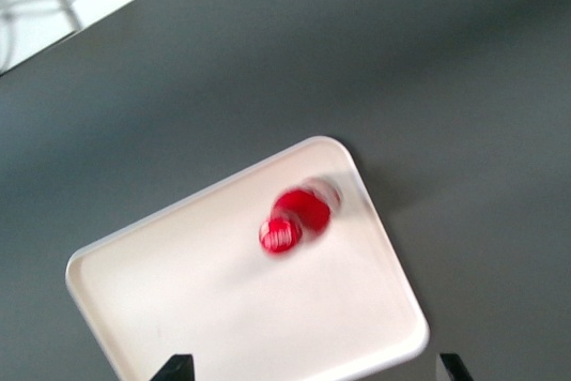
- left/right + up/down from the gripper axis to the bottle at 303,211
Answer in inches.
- You'd move 0.8 inches to the left and 1.4 inches up.
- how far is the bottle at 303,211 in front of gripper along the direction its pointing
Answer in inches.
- About 7.7 inches.
